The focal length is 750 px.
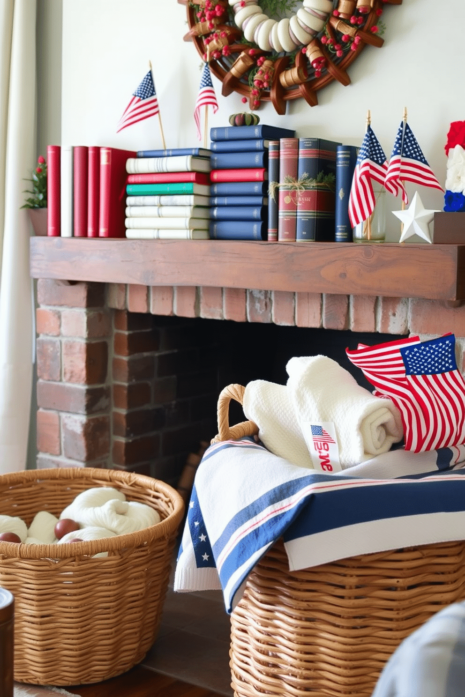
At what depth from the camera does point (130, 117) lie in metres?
2.03

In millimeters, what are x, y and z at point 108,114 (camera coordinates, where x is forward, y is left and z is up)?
(2271, 375, 708)

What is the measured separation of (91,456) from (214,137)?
3.25 ft

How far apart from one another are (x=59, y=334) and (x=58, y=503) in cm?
56

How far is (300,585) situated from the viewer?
3.33 ft

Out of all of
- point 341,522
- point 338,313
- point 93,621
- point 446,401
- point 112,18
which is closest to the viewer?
point 341,522

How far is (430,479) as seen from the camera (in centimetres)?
102

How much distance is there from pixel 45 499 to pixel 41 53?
1.53 m

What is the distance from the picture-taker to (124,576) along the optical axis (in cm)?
150

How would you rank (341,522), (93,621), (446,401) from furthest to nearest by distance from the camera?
(93,621) → (446,401) → (341,522)

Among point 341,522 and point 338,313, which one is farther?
point 338,313

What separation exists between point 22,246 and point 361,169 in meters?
1.20

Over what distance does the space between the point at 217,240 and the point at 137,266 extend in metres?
0.24

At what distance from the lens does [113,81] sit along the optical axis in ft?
7.39

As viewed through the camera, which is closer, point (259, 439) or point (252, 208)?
point (259, 439)

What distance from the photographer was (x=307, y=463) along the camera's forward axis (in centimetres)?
124

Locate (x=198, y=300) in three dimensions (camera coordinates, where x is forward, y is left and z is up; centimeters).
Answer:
(202, 9, 13)

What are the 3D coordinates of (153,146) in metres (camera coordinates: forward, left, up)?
(2.18, 0.23, 0.59)

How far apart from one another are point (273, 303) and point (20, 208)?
95 centimetres

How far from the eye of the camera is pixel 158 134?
7.09ft

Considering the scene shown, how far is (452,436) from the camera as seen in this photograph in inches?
44.2

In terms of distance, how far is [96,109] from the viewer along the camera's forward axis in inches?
90.4

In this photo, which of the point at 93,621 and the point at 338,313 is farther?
the point at 338,313
